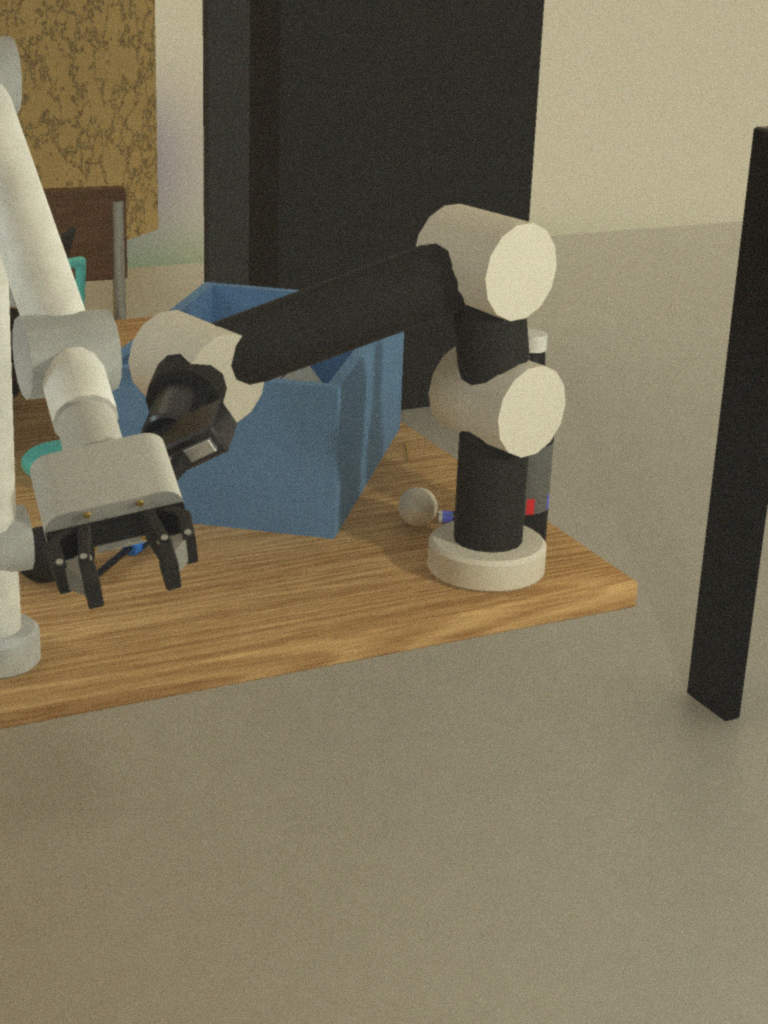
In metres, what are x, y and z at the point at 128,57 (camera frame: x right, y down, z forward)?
(-1.030, -1.833, 6.626)

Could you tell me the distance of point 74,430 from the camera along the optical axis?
3.571 feet

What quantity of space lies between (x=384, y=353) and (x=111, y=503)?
94.3 cm

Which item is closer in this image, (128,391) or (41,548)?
(41,548)

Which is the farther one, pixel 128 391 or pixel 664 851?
pixel 664 851

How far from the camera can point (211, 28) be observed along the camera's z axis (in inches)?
161.50

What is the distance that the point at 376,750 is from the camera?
307.0 centimetres

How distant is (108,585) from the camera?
1639 mm

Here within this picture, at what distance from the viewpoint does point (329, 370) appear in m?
2.091

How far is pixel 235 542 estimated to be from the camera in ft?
5.743

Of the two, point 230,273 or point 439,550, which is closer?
point 439,550

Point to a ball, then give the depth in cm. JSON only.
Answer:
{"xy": [418, 506], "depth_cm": 178.5}

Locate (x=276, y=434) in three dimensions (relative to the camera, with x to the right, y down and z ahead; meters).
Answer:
(-0.114, -0.082, 1.737)

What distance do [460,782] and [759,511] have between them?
2.458 feet

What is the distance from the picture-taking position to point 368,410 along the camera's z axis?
188.6 centimetres

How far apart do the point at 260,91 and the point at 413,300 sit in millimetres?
3147

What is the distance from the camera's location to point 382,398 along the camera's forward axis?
1967 millimetres

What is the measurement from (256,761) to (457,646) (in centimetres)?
63.1
